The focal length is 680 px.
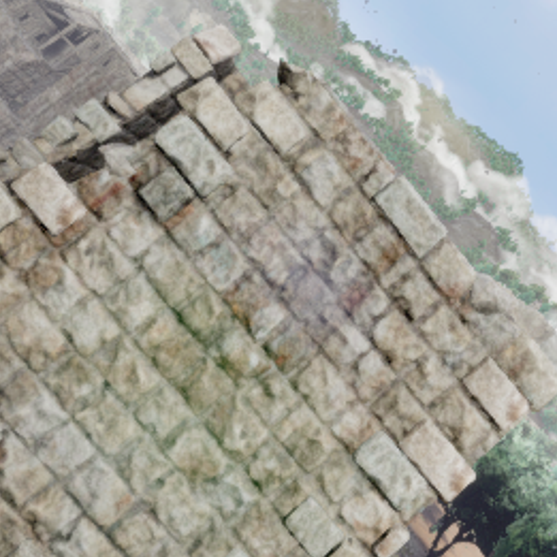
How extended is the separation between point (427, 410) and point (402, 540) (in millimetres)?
1228

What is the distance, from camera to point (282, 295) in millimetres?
6635

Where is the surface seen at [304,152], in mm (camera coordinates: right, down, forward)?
(268, -1231, 6514)

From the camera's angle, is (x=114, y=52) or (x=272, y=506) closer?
(x=272, y=506)

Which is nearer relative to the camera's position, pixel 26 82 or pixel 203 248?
pixel 203 248

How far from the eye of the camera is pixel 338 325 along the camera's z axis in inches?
263

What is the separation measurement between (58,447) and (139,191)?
2.39 m

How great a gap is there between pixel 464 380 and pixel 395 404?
0.71 meters

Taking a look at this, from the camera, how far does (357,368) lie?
671 cm

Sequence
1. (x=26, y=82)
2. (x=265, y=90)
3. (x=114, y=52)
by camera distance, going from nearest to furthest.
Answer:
1. (x=265, y=90)
2. (x=26, y=82)
3. (x=114, y=52)

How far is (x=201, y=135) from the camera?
6.44 meters

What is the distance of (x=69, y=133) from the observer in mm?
9780

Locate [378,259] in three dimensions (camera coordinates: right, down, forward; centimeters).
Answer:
(100, -21, 662)

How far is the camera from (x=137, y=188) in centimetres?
652

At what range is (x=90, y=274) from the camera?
658 centimetres

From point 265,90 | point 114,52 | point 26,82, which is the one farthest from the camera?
point 114,52

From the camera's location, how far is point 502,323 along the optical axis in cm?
670

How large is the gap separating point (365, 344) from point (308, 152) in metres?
1.94

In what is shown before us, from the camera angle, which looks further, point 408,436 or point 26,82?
point 26,82

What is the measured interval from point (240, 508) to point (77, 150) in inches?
223

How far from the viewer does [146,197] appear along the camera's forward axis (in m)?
6.44

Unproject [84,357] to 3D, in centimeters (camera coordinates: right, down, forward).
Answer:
(-169, 66, 665)

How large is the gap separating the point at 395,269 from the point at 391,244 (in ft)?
0.83
